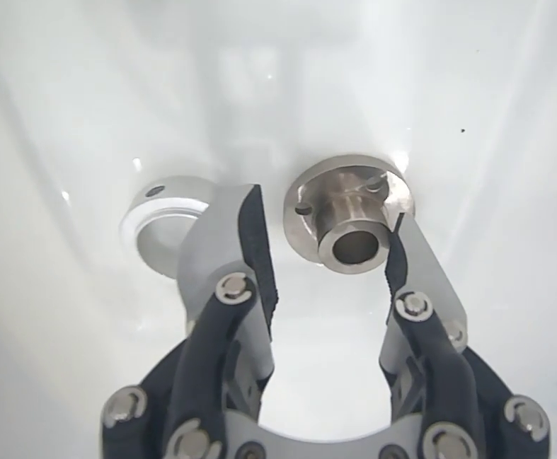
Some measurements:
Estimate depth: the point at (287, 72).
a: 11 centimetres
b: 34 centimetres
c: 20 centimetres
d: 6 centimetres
a
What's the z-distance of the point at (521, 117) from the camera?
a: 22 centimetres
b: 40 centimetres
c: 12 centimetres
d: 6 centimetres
c
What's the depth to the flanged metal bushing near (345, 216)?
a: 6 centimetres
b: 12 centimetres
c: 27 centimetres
b
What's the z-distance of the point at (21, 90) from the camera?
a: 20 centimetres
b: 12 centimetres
b
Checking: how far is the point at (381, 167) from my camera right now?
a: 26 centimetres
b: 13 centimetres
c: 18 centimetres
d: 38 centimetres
b
